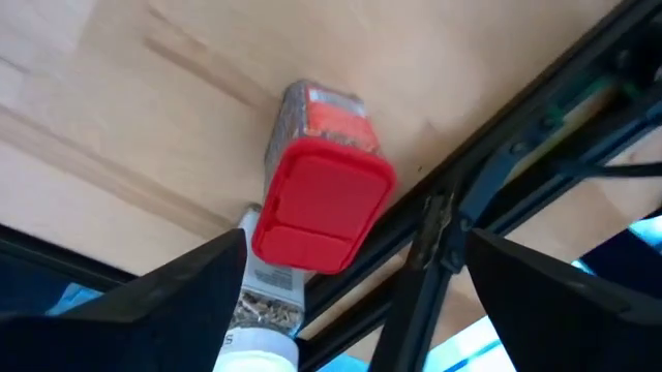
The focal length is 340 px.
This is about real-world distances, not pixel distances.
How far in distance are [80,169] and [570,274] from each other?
0.255m

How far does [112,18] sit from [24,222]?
0.167 m

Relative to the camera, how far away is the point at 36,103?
186mm

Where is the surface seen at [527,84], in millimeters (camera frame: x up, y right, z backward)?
(60, 116, -196)

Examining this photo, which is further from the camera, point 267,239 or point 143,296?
point 267,239

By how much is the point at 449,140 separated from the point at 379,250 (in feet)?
0.302

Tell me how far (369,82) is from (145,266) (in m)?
0.222

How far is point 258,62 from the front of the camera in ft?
0.594

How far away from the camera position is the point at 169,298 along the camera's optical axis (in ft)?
0.202

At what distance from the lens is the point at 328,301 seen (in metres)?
0.273

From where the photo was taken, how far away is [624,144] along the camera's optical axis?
0.207 m

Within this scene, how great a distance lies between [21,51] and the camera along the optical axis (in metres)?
0.171

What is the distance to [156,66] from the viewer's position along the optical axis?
17.9 centimetres

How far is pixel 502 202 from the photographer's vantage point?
0.235 meters

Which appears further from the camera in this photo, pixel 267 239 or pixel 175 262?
pixel 267 239

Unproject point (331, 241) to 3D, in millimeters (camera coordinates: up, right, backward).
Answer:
(-26, 1, -158)

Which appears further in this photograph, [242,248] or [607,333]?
[242,248]

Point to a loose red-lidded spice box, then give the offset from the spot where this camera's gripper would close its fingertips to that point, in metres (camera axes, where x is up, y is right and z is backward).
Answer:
(322, 208), offset (0.009, -0.014, -0.037)
